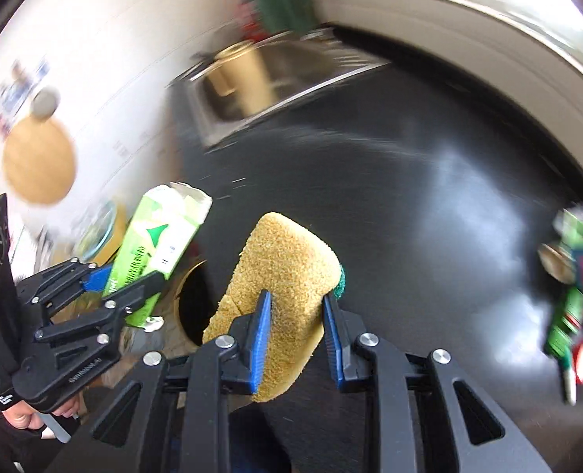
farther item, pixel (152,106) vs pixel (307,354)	Pixel (152,106)
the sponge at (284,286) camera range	5 inches
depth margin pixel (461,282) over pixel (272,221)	2 inches
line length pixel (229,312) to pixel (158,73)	41 inches
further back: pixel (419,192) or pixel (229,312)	Pixel (419,192)
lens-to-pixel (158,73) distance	28 inches
